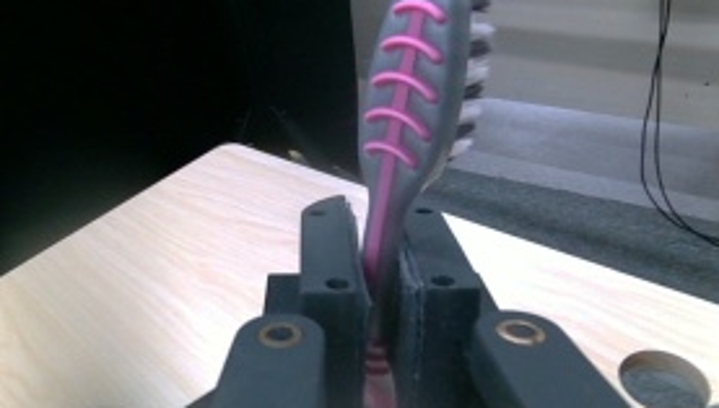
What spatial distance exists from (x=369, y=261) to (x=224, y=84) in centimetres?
157.9

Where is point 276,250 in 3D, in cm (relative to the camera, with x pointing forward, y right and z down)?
(53.9, -8.0, 4.5)

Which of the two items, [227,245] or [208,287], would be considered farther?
[227,245]

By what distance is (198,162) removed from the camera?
27.98 inches

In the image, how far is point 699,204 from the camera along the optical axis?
1.509 m

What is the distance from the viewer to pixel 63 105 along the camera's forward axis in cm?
124.2

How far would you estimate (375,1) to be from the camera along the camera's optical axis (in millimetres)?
1725

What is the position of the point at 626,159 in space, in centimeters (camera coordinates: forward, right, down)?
(156.2, 71.0, -11.7)

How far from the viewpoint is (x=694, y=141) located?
1421 mm

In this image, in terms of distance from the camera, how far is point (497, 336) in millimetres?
71

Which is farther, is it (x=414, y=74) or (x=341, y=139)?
(x=341, y=139)

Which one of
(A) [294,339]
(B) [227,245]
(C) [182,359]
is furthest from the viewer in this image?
(B) [227,245]

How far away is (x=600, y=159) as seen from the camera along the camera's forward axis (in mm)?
1608

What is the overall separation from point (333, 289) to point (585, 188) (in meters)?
1.732

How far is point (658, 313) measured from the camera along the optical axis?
420mm

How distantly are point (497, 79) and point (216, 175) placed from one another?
1144mm

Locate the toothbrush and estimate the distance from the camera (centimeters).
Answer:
[421, 81], 7.9 centimeters

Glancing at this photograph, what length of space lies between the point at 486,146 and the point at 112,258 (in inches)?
57.12
